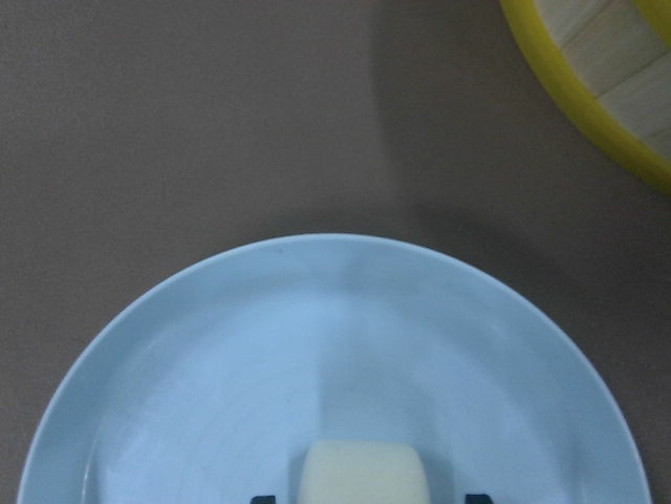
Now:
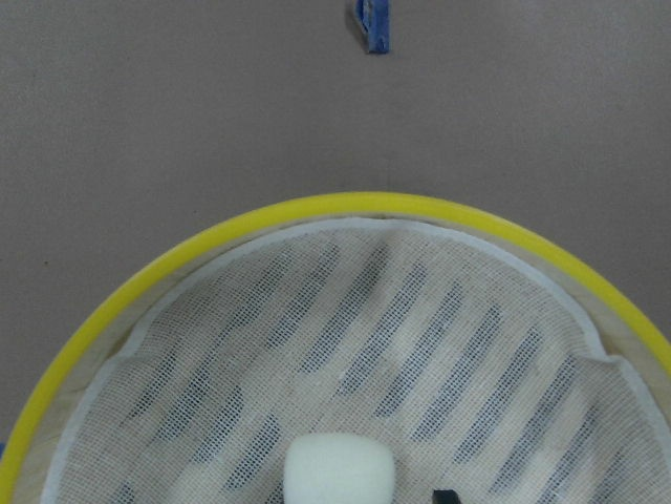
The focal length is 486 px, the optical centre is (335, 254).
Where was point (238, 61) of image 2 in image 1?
out of view
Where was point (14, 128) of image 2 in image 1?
out of view
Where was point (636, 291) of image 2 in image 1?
out of view
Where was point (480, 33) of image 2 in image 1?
out of view
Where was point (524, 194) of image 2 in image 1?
out of view
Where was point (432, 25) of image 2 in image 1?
out of view
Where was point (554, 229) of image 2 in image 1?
out of view
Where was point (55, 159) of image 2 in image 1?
out of view
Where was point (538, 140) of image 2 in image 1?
out of view
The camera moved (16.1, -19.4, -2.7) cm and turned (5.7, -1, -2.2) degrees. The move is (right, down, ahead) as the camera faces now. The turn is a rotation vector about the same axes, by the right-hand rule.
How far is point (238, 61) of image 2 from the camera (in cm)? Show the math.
Same point in image 1: out of view, so can't triangulate
Estimated depth ≈ 22.1 cm
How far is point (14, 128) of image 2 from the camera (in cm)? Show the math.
Same point in image 1: out of view, so can't triangulate
Estimated depth ≈ 22.2 cm
